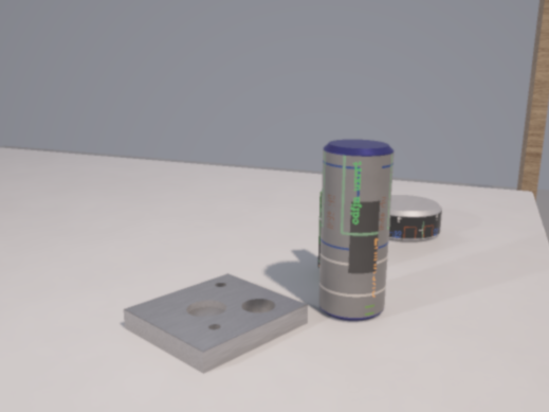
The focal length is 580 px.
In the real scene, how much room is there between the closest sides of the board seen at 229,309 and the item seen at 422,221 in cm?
21.1
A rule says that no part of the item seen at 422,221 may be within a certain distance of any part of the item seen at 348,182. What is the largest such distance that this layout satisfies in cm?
15.8
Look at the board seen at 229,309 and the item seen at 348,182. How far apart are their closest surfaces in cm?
1.8
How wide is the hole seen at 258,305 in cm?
2.5
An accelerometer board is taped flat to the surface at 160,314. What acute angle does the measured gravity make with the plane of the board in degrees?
90
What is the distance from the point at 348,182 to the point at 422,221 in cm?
23.7
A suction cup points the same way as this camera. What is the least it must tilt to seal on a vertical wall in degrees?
15
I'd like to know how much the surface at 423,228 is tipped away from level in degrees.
90
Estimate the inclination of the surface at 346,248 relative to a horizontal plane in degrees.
90
